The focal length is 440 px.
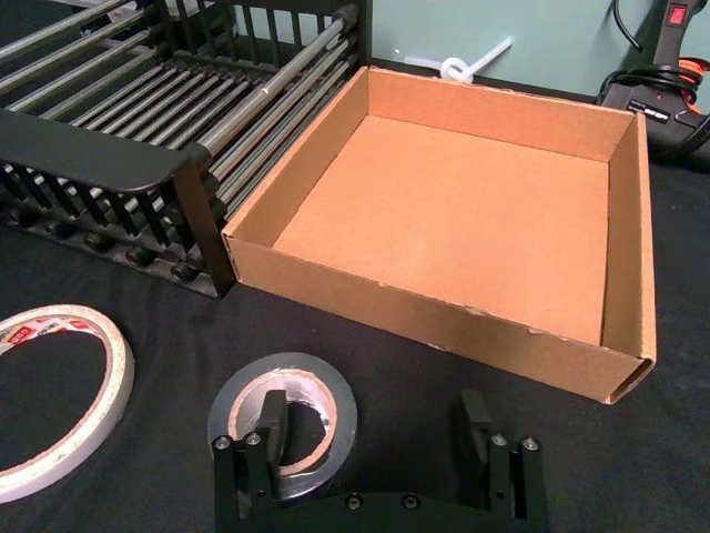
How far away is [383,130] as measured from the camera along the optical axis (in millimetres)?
350

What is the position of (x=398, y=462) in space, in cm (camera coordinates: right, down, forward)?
(1.7, 7.9, 18.2)

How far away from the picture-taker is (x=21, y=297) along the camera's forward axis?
9.74 inches

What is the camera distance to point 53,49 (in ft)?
1.578

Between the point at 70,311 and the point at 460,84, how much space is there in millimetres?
293

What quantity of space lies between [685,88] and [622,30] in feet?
0.245

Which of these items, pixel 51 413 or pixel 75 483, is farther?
pixel 51 413

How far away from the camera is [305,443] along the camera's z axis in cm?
18.9

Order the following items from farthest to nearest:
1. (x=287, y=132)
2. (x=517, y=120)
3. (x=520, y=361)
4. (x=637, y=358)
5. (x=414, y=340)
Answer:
(x=517, y=120) > (x=287, y=132) > (x=414, y=340) > (x=520, y=361) > (x=637, y=358)

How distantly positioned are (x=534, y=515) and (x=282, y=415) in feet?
0.307

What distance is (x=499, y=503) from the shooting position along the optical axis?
140 mm

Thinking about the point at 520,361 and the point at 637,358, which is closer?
the point at 637,358

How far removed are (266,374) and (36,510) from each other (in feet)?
0.342

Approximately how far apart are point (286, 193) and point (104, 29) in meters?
0.235

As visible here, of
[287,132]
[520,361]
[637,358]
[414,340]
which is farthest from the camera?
[287,132]

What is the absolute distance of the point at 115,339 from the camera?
8.44 inches

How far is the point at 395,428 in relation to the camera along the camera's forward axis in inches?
7.55

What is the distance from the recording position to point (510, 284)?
9.59 inches

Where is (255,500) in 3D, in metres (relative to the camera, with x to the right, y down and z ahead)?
(-0.033, 0.073, 0.139)

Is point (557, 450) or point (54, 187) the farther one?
point (54, 187)

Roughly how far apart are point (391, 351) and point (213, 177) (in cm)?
12.1

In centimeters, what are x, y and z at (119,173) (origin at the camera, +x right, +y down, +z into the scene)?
(-9.6, -4.0, 17.4)

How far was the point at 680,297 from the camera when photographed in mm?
235
